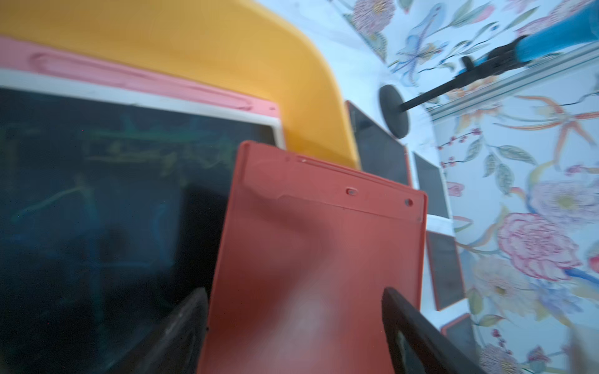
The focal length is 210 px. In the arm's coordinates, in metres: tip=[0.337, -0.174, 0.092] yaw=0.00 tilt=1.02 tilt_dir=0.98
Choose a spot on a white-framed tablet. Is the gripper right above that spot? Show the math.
White-framed tablet: pixel (97, 194)
Spot straight below the gripper: (275, 296)
Error right in the picture ≈ -0.077 m
Error up in the picture ≈ 0.046 m
Picture right, in the arm's axes = (cos(yaw), sin(yaw)) = (cos(0.00), sin(0.00)) = (1.000, 0.000)
Picture up, in the arm's axes = (-sin(yaw), cos(yaw)) = (0.000, 1.000)
Move = error right × picture right + error up × picture up = -0.077 × (1.000, 0.000) + 0.046 × (0.000, 1.000) = (-0.077, 0.046) m
Goal = tip + move = (0.337, -0.174) + (-0.077, 0.046) = (0.260, -0.128) m
Length of the move = √((-0.077)² + 0.046²) = 0.090 m
Lined up (within 0.02 m)? 0.090 ≥ 0.02, so no
